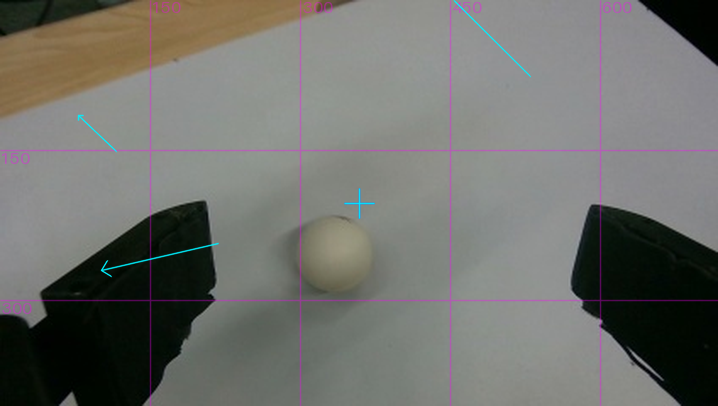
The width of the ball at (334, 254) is 4.1 centimeters.
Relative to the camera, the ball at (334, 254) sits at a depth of 18.0 centimeters.
